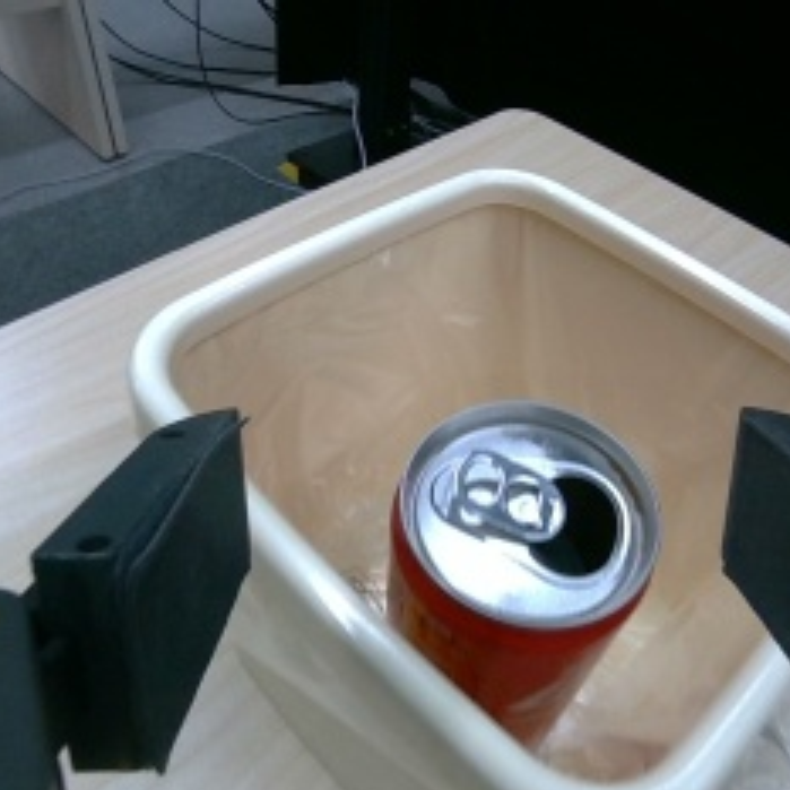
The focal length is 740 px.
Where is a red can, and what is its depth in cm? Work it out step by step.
Location: (527, 567)
Edges: (406, 477), (619, 628)
Apparent size = sqrt((619 - 406)^2 + (628 - 477)^2) = 261 px
Actual size ≈ 5.2 cm
Distance = focal length * actual size / apparent size = 740 * 5.2 / 261 = 14.7 cm
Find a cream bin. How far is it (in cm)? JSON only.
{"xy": [208, 313], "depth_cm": 18.5}
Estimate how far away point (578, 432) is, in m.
0.164
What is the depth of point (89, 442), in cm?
33.7
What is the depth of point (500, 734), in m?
0.126
